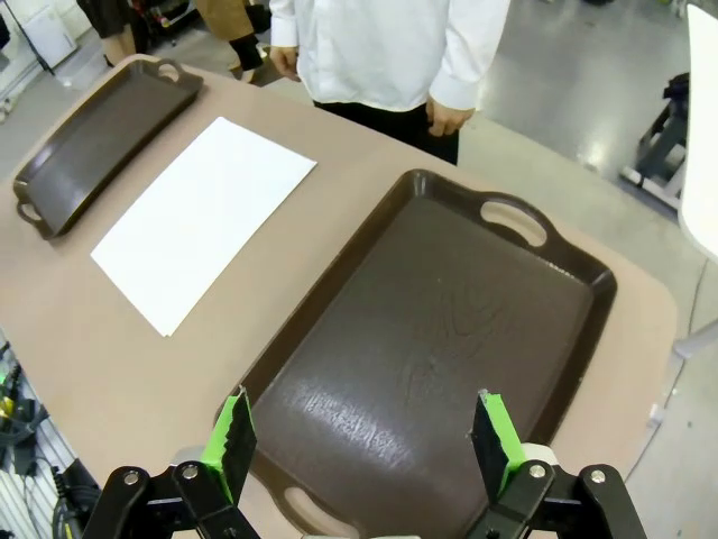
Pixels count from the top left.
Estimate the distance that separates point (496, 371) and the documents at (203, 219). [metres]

~0.409 m

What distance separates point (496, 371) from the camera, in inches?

15.4 in from the camera.

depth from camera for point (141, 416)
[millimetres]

Its depth is about 407 mm.

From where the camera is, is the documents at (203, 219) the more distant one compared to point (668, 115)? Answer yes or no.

No

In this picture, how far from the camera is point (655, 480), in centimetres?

Depth: 104.1 cm.

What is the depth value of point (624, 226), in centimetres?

Its depth is about 148.6 cm.

